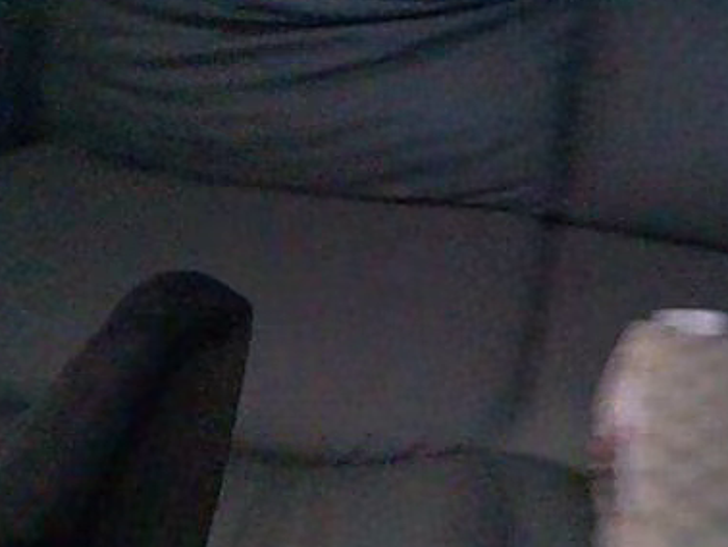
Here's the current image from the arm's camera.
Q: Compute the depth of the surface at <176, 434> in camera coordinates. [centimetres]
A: 7.8cm.
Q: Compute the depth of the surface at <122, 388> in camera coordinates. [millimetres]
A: 74mm.
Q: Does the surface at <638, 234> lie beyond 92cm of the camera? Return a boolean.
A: False
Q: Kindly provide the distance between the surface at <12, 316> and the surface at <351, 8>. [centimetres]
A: 34.4cm.
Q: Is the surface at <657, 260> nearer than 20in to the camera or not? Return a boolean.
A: False
